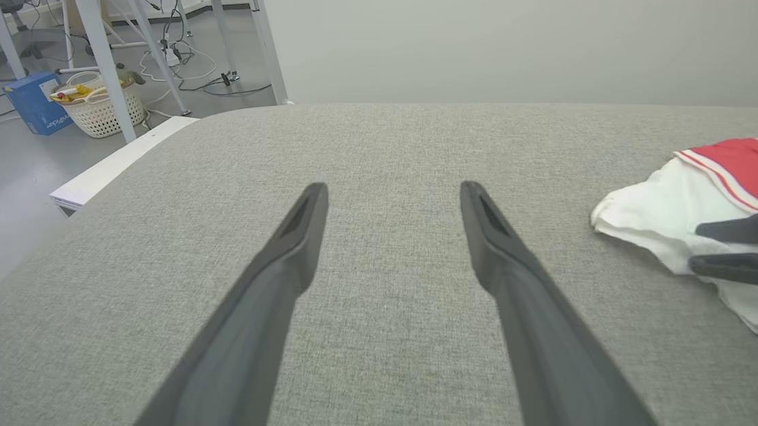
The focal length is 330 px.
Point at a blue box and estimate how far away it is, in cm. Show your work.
Position in the image: (33, 102)
Endpoints: (27, 75), (55, 132)
Apparent span = √((55 − 27)² + (132 − 75)²) = 64 px
Real span ≈ 21.4 cm
Depth = focal length × real span ÷ apparent span = 330 × 21.4 ÷ 64 = 110.3 cm
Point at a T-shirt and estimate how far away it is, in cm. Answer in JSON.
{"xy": [660, 215], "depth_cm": 20.6}
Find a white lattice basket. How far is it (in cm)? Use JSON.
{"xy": [102, 117], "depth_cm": 108.7}
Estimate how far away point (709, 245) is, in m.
0.179
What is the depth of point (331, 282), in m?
0.195
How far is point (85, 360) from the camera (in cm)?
17.2
